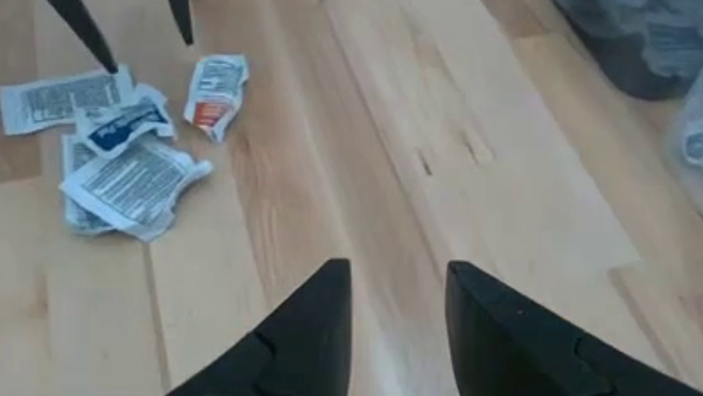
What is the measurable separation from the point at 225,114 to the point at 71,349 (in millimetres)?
129

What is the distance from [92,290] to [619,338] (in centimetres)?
22.8

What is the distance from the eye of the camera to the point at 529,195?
0.943 ft

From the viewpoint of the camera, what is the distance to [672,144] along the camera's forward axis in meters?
0.308

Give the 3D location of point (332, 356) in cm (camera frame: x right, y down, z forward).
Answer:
(-0.2, 2.0, 7.5)

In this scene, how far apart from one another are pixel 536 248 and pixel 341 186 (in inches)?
3.80

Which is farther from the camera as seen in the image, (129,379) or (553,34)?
(553,34)

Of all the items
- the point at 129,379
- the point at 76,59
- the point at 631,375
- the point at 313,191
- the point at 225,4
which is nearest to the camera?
the point at 631,375

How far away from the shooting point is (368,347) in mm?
241

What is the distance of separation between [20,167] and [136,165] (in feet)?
0.183

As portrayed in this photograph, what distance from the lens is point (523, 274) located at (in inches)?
10.42

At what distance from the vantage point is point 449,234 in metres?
0.272

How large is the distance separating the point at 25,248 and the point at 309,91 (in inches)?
6.16

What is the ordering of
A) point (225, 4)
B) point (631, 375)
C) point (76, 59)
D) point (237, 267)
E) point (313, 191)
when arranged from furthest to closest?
point (225, 4)
point (76, 59)
point (313, 191)
point (237, 267)
point (631, 375)

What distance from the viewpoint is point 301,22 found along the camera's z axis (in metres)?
0.335

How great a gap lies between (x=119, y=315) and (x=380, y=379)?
111 mm

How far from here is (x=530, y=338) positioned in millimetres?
74

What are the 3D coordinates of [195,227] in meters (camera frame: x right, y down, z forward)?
(-0.071, 0.013, 0.262)

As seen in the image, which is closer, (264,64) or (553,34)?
(264,64)

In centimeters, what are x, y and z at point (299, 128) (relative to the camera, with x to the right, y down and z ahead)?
(-2.7, -3.6, 29.6)

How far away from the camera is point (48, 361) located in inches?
8.89

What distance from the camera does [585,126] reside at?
31.4 centimetres

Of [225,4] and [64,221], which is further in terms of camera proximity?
[225,4]
